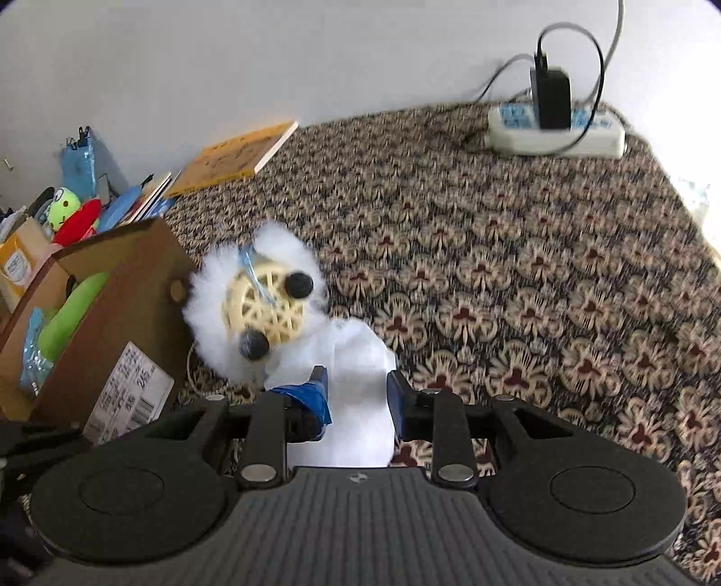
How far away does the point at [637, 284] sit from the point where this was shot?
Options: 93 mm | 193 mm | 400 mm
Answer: 193 mm
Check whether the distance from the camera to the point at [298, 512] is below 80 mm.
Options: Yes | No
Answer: Yes
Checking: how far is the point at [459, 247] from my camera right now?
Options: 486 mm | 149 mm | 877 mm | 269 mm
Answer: 269 mm
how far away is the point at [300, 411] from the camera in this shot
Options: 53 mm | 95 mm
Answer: 95 mm
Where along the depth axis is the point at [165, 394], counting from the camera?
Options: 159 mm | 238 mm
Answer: 238 mm
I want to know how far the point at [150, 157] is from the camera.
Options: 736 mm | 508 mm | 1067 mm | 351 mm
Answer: 736 mm
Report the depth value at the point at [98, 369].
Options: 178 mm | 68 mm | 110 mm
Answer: 178 mm
